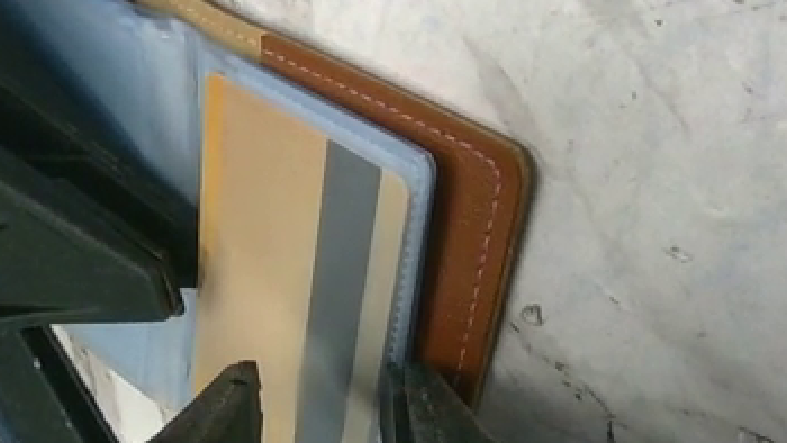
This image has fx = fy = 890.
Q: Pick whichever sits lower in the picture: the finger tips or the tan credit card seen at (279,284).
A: The finger tips
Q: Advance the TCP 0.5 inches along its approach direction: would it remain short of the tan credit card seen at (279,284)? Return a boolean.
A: True
